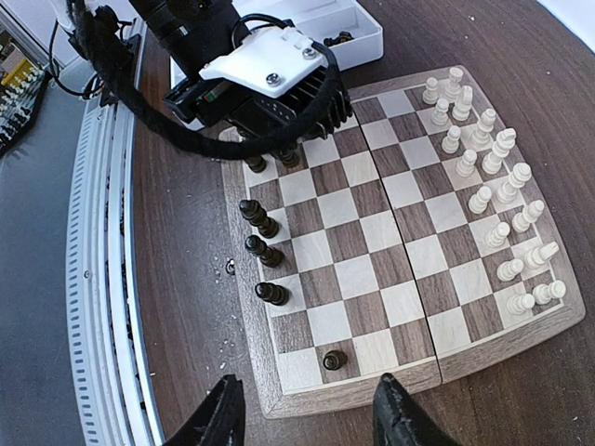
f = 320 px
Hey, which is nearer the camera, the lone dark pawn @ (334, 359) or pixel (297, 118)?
Pixel (297, 118).
